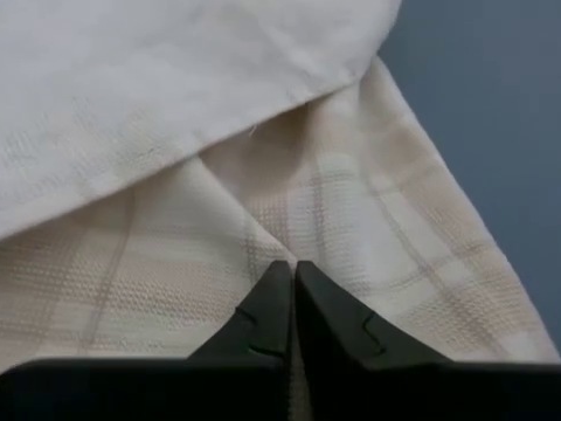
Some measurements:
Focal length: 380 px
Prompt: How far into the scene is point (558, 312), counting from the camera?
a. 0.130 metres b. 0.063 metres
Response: a

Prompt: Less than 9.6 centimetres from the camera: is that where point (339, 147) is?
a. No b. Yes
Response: a

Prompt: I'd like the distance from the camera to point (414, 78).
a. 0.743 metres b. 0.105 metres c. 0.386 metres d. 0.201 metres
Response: d

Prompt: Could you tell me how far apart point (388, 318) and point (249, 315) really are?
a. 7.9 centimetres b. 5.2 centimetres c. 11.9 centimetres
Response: b

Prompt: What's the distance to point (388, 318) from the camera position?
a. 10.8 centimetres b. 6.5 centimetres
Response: a

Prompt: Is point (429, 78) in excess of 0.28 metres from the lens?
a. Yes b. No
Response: b

